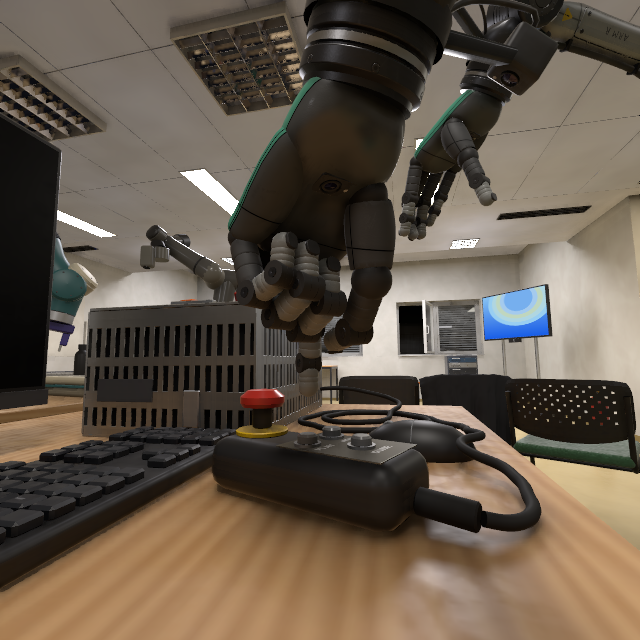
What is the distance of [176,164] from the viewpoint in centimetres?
309.3

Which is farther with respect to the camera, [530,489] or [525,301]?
[525,301]

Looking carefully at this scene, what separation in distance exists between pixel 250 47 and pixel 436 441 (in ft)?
7.478

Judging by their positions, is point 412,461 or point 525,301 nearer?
point 412,461

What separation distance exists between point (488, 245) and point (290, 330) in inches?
229.84

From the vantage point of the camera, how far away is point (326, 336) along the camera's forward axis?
0.770ft

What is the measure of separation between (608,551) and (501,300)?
585.7 cm

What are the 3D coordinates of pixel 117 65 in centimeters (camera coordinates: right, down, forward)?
(-113.2, -142.2, 205.8)

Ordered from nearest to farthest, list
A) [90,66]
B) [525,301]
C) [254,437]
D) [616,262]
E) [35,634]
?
1. [35,634]
2. [254,437]
3. [90,66]
4. [616,262]
5. [525,301]

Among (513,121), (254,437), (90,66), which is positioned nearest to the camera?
(254,437)

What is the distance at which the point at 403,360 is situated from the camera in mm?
7681

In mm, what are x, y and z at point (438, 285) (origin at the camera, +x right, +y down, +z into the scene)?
(2473, -720, 7683)

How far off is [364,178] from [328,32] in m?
0.061

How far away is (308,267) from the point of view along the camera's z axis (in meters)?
0.184

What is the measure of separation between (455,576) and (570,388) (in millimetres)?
1662

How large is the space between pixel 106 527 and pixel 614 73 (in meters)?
3.097

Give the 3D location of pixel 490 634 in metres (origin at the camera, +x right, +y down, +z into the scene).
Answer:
(0.061, 0.113, 0.132)

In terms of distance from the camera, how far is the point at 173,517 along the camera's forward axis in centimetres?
23.5

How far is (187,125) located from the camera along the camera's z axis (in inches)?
101.78

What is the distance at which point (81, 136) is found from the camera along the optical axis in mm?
2697

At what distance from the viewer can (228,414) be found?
0.461m

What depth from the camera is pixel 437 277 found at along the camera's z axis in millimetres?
7705

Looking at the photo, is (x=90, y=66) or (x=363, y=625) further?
(x=90, y=66)
